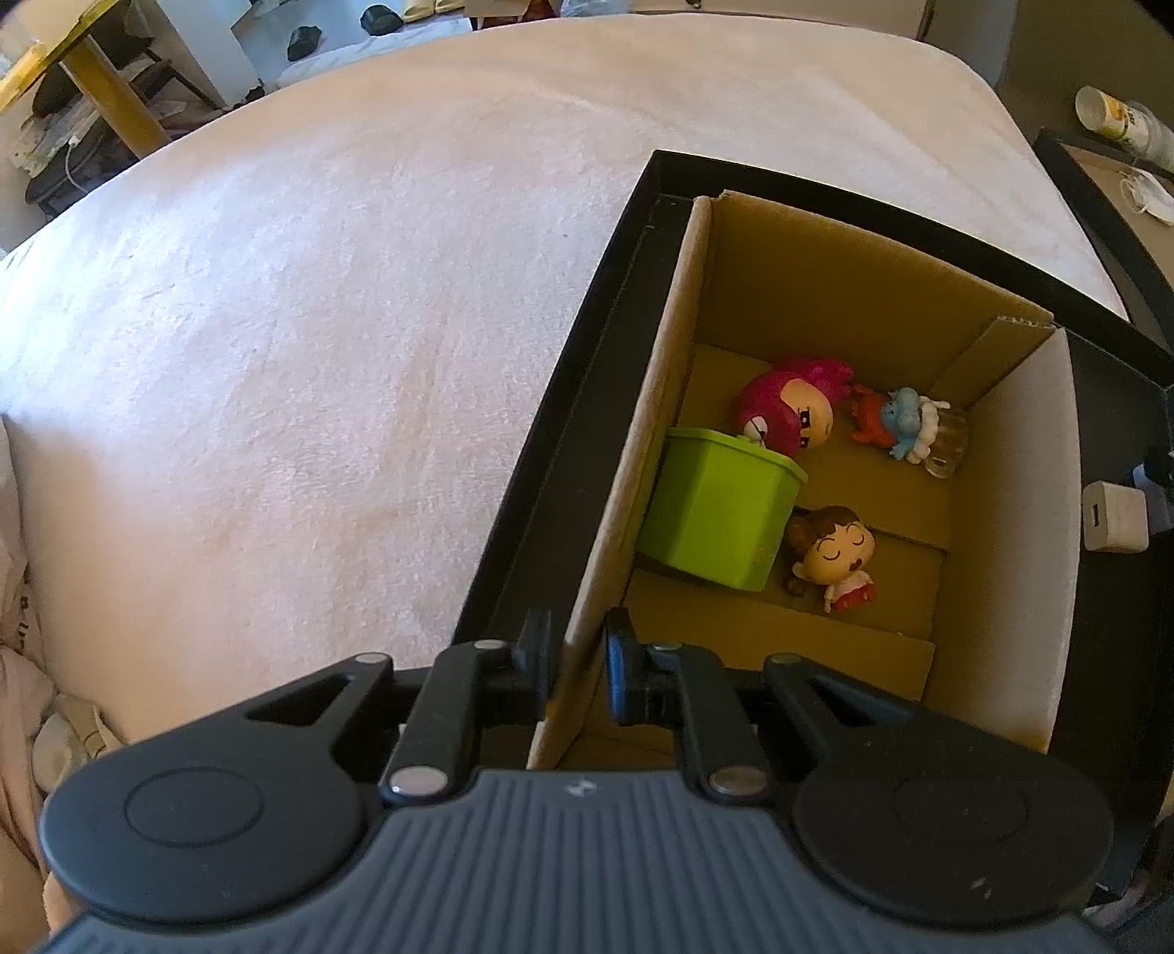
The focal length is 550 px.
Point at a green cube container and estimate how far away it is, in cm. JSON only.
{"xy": [712, 514], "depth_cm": 17.0}
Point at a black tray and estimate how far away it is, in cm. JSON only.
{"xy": [580, 368], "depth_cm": 24.2}
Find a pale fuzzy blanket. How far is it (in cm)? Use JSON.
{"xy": [309, 309], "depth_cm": 28.8}
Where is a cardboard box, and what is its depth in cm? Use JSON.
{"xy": [1028, 470], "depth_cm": 14.7}
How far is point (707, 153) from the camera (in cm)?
29.0
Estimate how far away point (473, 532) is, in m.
0.231
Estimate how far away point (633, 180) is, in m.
0.289
